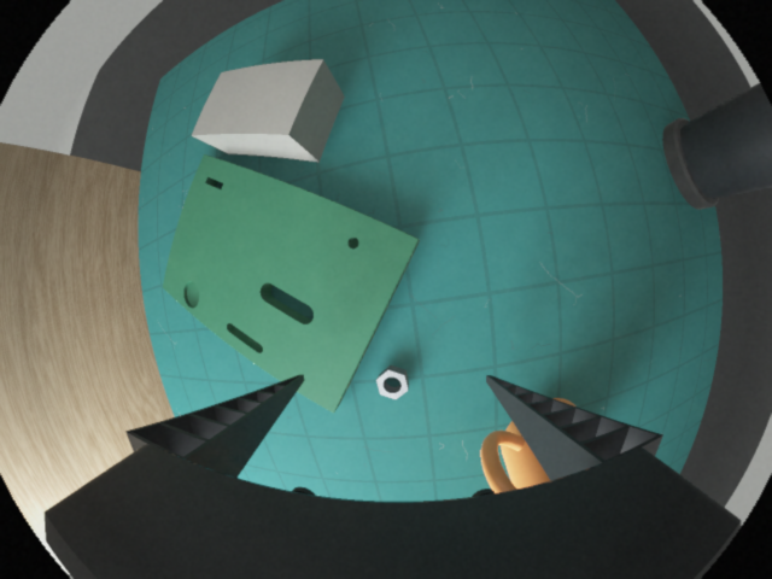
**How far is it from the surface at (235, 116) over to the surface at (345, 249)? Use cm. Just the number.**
12.2

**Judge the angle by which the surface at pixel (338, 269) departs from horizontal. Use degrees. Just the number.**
0

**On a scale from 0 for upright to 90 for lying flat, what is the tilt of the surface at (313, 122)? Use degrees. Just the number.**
0

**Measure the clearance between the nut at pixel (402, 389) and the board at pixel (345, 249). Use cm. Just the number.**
1.5

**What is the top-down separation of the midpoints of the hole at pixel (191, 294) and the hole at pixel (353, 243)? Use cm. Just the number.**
15.4

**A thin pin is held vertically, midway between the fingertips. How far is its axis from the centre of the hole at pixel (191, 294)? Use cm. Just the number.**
18.3

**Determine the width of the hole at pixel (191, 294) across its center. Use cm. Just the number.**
2.3

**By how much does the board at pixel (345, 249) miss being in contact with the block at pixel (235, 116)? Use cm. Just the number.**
0.8

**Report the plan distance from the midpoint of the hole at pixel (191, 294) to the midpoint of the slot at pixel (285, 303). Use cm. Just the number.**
10.1

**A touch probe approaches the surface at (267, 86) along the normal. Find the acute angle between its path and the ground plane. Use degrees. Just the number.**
90

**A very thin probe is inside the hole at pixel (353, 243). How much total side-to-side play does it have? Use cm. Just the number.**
0.7

